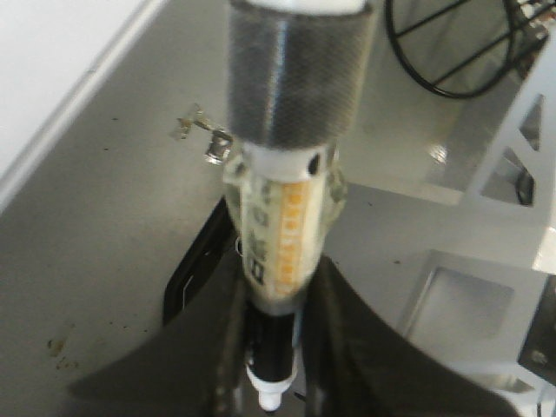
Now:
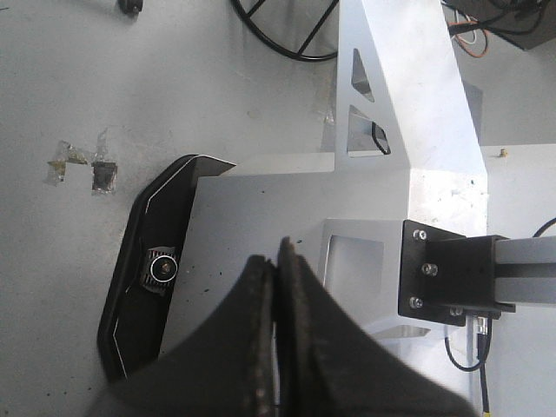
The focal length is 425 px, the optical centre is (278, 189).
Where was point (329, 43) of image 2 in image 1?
[467, 83]
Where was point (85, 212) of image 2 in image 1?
[193, 172]
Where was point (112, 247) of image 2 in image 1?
[205, 211]
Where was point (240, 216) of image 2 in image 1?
[338, 221]
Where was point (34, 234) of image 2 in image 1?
[146, 176]
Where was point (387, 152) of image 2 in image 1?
[527, 204]
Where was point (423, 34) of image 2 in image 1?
out of view
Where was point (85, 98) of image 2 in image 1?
[226, 71]
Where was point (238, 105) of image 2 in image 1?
[357, 117]
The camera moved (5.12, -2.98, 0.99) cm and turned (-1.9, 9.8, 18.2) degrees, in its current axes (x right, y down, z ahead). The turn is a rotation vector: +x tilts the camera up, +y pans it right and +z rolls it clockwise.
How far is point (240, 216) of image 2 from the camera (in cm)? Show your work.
Same point in image 1: (338, 221)
Lens distortion: small
With the camera's turn undone = (338, 221) rotated by (1.9, -9.8, -18.2) degrees = (271, 198)
Parallax in x = 271 − 240 = 31 px
Pixels from centre = 271 − 278 = -7 px
Depth = (focal length × move right − pixels from centre × move ahead) ÷ parallax = (425 × 5.12 − (-7) × 0.99) ÷ 31 = (2176 − (-6.93)) ÷ 31 = 2182.93 ÷ 31 = 70.4 cm
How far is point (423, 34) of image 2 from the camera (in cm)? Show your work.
Same point in image 1: out of view, so can't triangulate
Depth by eye ≈ 41.5 cm
